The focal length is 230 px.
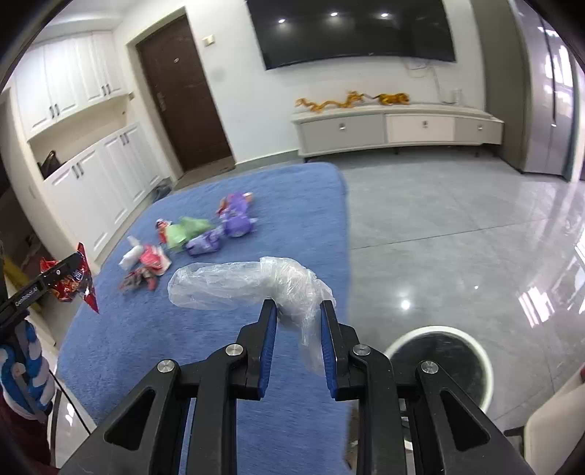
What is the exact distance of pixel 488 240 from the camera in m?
0.765

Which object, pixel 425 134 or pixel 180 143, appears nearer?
pixel 425 134

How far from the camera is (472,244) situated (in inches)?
30.58

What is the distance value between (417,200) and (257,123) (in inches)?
52.75

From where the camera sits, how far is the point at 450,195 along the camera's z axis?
105.4 cm

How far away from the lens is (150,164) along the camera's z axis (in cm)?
205.7

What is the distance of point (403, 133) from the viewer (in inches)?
52.74

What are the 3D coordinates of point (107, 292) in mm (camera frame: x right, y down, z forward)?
(-406, 93, 347)

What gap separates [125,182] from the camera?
1703 mm

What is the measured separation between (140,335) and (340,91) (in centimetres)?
182.5

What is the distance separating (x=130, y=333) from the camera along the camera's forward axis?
25.8cm

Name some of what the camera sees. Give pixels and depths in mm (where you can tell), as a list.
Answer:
- round white-rimmed bin [439, 329]: 355 mm
- clear plastic bag [238, 281]

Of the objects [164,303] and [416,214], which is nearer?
[164,303]

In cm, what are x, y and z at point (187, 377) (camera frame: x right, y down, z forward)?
(-3.9, 4.6, 6.4)

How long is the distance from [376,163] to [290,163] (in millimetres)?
701

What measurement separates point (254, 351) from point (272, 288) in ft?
0.132

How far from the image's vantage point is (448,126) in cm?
123.1

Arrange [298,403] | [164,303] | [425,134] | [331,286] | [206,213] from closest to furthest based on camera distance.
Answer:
[298,403], [331,286], [164,303], [206,213], [425,134]
